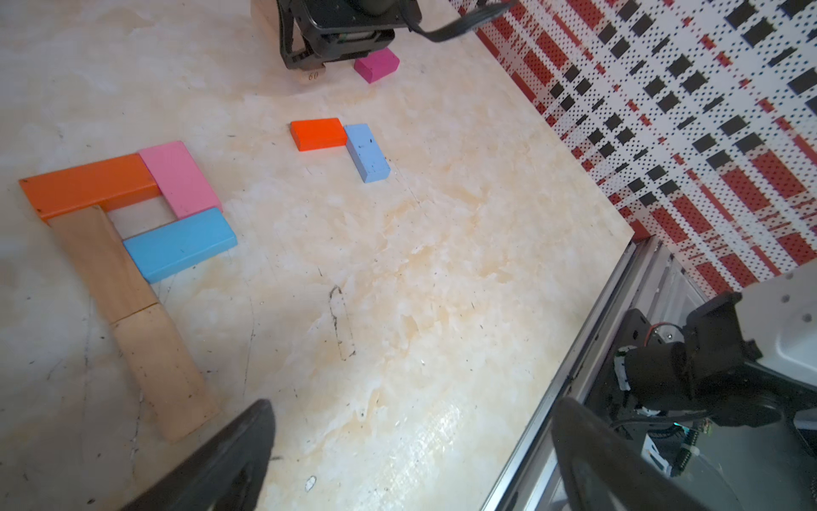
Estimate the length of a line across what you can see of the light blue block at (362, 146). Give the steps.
Actual span ≈ 6.4 cm
Endpoints: (352, 125), (379, 180)
Span in the image = √((379 - 352)² + (180 - 125)²) = 61 px
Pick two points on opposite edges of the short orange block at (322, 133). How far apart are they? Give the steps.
Actual span ≈ 5.3 cm
Endpoints: (292, 137), (345, 131)
Span in the image = √((345 - 292)² + (137 - 131)²) = 53 px
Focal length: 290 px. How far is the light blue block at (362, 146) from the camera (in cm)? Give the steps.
Depth = focal length · actual span / span in the image = 290 · 6.4 / 61 = 30.4 cm
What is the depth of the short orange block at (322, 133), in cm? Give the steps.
Depth = focal length · actual span / span in the image = 290 · 5.3 / 53 = 29.0 cm
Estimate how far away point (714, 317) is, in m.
0.248
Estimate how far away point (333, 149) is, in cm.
30.3
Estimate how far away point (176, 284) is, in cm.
20.0
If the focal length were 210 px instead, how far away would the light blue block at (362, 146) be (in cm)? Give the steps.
Depth = focal length · actual span / span in the image = 210 · 6.4 / 61 = 22.0 cm
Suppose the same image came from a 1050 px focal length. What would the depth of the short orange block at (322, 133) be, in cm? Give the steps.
Depth = focal length · actual span / span in the image = 1050 · 5.3 / 53 = 105.0 cm
